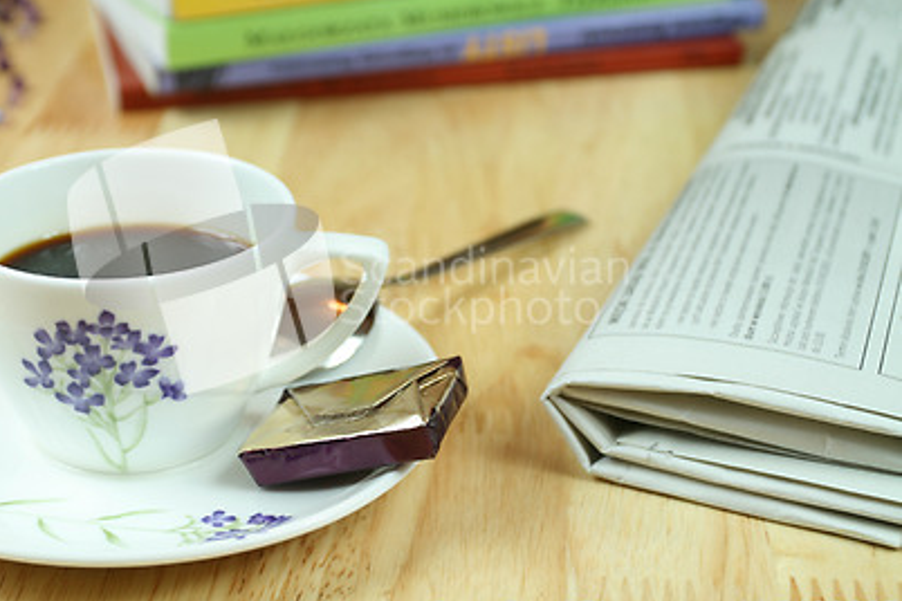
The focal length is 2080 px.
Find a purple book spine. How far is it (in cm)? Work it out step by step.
Position in the image: (479, 45)
Endpoints: (160, 81), (761, 10)
Apparent span = √((761 − 160)² + (81 − 10)²) = 605 px
Physical span ≈ 20.3 cm
Depth = focal length × physical span / apparent span = 2080 × 20.3 / 605 = 69.8 cm
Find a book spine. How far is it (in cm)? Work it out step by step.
Position in the image: (465, 72)
Endpoints: (120, 99), (739, 50)
Apparent span = √((739 − 120)² + (99 − 50)²) = 621 px
Physical span ≈ 21.0 cm
Depth = focal length × physical span / apparent span = 2080 × 21.0 / 621 = 70.3 cm
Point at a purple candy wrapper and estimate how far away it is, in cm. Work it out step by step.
Position in the image: (357, 422)
Endpoints: (241, 460), (465, 389)
Apparent span = √((465 − 241)² + (460 − 389)²) = 235 px
Physical span ≈ 5.1 cm
Depth = focal length × physical span / apparent span = 2080 × 5.1 / 235 = 45.1 cm
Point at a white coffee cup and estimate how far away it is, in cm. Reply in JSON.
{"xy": [155, 324], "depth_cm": 44.9}
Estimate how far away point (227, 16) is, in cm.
67.3
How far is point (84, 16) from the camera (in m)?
0.763
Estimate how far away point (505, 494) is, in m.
0.472
